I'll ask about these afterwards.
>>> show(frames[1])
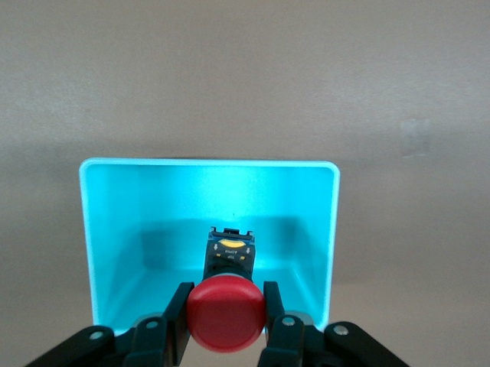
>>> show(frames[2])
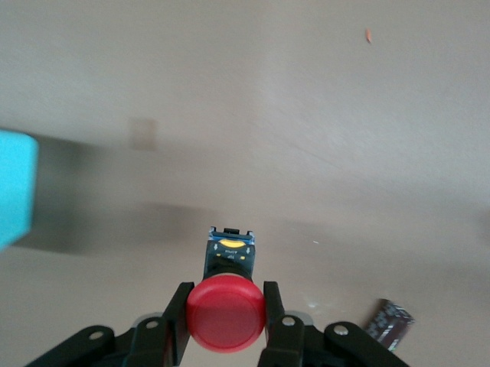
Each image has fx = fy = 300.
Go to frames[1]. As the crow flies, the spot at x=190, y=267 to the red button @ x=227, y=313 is 4.8 inches.
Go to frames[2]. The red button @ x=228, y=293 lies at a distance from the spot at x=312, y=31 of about 9.7 inches.
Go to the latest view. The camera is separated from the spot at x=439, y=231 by 12.4 inches.
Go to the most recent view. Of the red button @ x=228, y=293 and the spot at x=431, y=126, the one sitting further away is the spot at x=431, y=126.
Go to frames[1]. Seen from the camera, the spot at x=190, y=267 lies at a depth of 9.8 inches.
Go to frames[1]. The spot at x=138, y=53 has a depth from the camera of 8.5 inches.
